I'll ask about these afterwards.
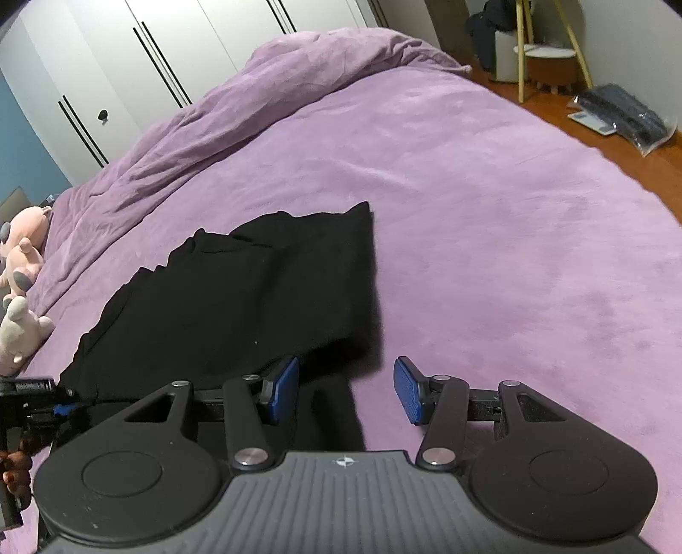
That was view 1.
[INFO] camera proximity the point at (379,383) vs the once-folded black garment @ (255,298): point at (379,383)
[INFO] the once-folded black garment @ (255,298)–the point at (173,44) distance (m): 2.07
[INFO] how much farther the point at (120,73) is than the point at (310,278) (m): 1.06
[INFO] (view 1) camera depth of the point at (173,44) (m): 1.29
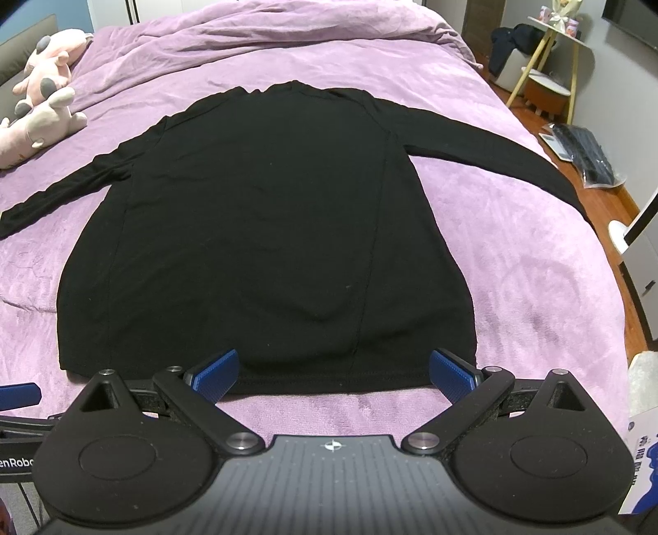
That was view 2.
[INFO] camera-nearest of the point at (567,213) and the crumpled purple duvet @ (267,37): point at (567,213)
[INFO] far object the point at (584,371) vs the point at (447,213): point at (447,213)
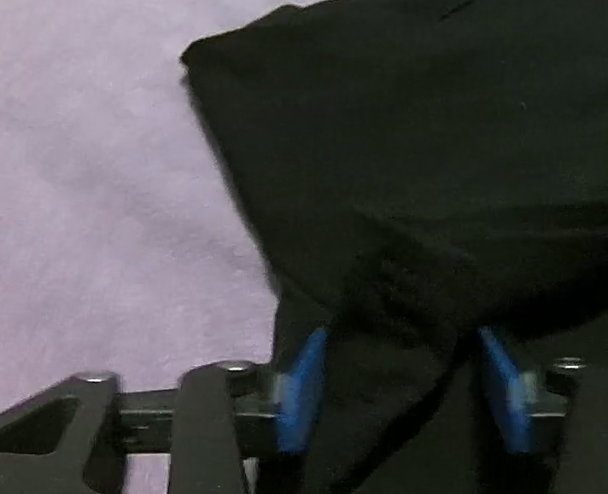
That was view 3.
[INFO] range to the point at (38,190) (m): 0.23
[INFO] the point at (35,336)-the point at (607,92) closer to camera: point at (35,336)
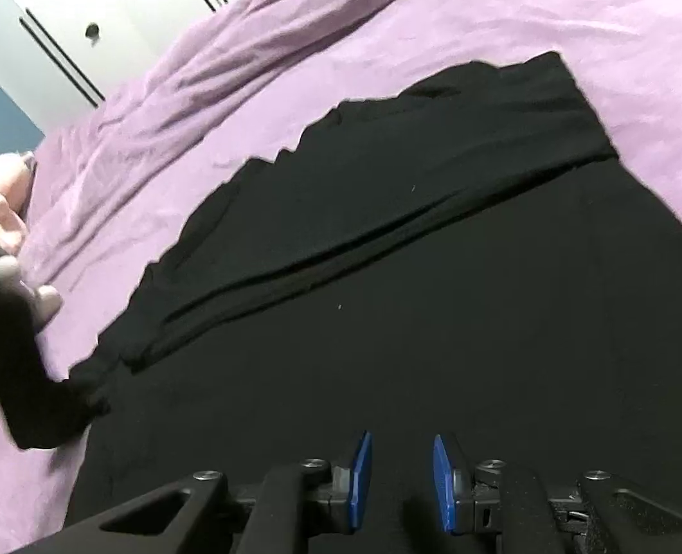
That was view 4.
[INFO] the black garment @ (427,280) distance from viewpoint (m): 0.24
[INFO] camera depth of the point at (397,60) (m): 0.50
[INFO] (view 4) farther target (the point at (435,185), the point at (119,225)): point at (119,225)
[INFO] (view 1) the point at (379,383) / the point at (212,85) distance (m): 2.10
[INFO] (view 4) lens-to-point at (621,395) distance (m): 0.14
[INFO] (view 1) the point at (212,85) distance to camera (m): 1.57
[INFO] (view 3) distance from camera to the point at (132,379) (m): 0.18
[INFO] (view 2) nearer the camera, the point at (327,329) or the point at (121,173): point at (327,329)
